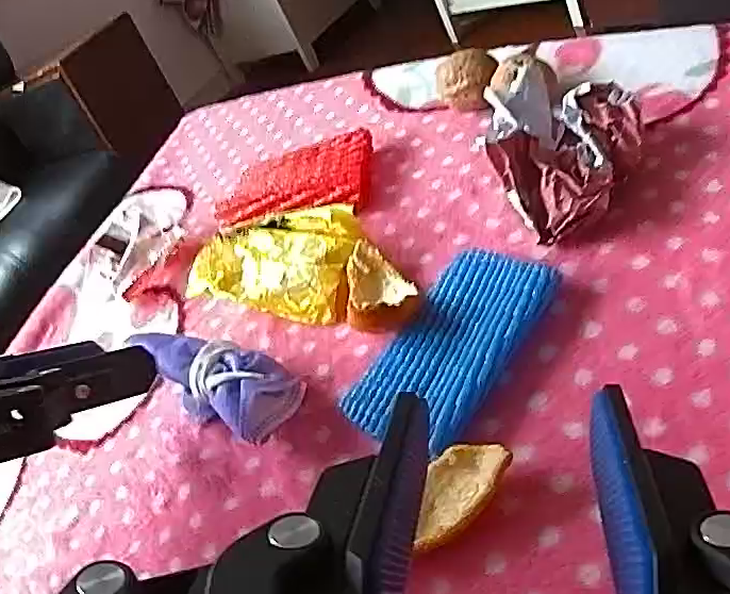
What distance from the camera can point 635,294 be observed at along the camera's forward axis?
0.232 m

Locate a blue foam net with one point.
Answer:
[458, 341]

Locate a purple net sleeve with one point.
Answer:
(233,383)

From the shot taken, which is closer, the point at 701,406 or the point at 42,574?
the point at 701,406

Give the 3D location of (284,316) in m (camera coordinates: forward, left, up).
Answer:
(0.312, 0.039, -0.010)

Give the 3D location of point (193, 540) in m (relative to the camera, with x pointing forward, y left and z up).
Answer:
(0.247, 0.073, -0.097)

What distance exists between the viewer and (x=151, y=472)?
0.286 meters

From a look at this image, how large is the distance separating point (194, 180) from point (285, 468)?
0.970ft

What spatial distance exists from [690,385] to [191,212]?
1.154 ft

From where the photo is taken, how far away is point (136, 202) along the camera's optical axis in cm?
49.9

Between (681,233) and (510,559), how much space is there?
14.5 centimetres

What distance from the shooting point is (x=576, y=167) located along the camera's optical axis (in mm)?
260

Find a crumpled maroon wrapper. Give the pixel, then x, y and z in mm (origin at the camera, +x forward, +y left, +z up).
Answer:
[567,167], at (262, -84, 54)

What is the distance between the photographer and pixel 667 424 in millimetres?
190

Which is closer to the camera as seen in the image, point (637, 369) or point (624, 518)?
point (624, 518)

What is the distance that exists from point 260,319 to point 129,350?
0.298ft

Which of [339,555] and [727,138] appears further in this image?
[727,138]

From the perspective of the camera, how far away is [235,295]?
0.323 metres

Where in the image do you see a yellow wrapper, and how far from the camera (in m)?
[282,268], 0.317 m

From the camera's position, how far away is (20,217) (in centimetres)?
111.8

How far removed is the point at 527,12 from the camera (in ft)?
5.219
